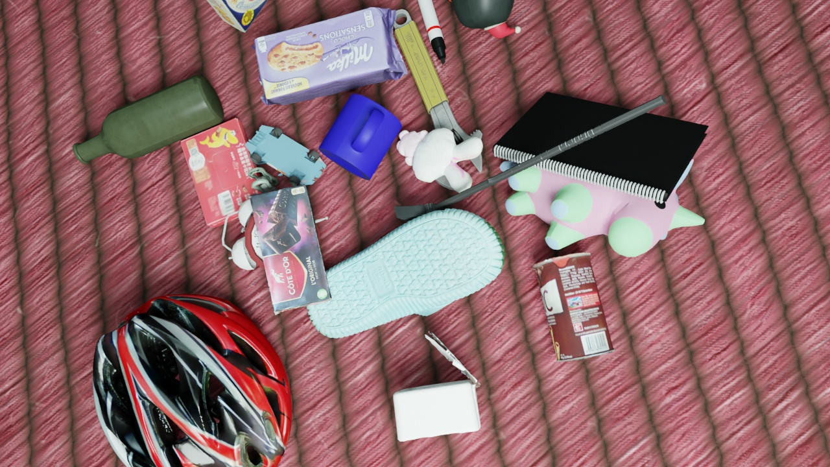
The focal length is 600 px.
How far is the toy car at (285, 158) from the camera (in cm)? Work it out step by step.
Edges: (253, 136), (318, 177)
Physical size ≈ 10.7 cm
Size in pixels = √((318 − 253)² + (177 − 136)²) = 77 px
Distance = focal length × physical size ÷ size in pixels = 600 × 10.7 ÷ 77 = 83.4 cm
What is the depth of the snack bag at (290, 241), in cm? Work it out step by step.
Edges: (277, 190), (302, 307)
Physical size ≈ 15.0 cm
Size in pixels = √((302 − 277)² + (307 − 190)²) = 120 px
Distance = focal length × physical size ÷ size in pixels = 600 × 15.0 ÷ 120 = 75.0 cm
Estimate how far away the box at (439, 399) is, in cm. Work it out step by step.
Edges: (430, 331), (430, 437)
Physical size ≈ 12.6 cm
Size in pixels = 437 − 331 = 106 px
Distance = focal length × physical size ÷ size in pixels = 600 × 12.6 ÷ 106 = 71.3 cm
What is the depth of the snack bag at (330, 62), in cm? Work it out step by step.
Edges: (258, 72), (395, 40)
Physical size ≈ 19.5 cm
Size in pixels = √((395 − 258)² + (72 − 40)²) = 141 px
Distance = focal length × physical size ÷ size in pixels = 600 × 19.5 ÷ 141 = 83.0 cm
